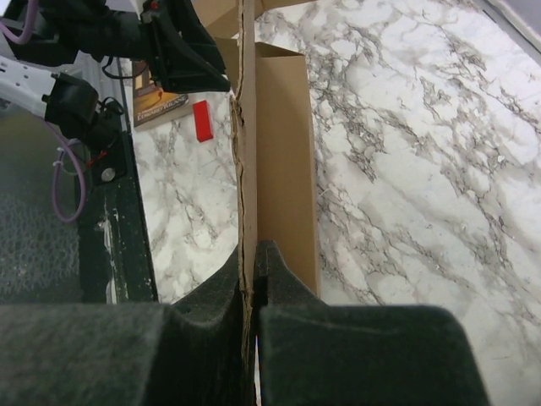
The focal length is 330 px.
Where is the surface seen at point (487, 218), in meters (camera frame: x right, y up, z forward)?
(0.297, -0.019, 0.455)

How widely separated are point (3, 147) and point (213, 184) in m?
0.537

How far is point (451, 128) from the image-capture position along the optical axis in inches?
20.48

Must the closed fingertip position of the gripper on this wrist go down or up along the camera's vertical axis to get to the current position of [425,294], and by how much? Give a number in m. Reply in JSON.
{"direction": "down", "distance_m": 0.100}

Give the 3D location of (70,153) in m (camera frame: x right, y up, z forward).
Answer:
(-0.401, 0.101, 0.656)

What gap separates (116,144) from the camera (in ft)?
2.157

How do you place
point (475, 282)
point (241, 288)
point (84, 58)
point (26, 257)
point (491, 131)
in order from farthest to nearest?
point (84, 58), point (26, 257), point (491, 131), point (475, 282), point (241, 288)

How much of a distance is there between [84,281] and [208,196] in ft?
0.830

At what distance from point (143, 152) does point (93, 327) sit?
0.663 m

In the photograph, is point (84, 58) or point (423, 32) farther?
point (84, 58)

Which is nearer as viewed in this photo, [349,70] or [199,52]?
[199,52]

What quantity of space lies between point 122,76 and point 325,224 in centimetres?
57.7

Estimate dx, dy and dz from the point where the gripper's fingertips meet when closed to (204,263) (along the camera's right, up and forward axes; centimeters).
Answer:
(-9.9, -7.4, 37.4)

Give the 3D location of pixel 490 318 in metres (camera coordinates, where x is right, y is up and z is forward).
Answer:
(0.271, -0.141, 0.408)

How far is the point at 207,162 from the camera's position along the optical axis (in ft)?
1.967

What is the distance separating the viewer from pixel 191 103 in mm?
647

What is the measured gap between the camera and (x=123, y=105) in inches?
27.95

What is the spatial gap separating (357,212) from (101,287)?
43.1 centimetres

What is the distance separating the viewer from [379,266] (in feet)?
1.515

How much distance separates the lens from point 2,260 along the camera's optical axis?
0.614 m

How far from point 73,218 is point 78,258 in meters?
0.081

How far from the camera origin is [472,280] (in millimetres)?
429

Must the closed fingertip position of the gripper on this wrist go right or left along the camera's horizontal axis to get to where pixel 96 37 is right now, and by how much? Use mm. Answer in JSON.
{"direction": "left", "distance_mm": 214}

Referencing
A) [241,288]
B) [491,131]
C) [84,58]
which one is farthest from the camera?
[84,58]

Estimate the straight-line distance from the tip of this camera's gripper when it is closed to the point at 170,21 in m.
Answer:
0.343

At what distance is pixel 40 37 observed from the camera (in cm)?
41.2

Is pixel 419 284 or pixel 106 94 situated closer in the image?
pixel 419 284
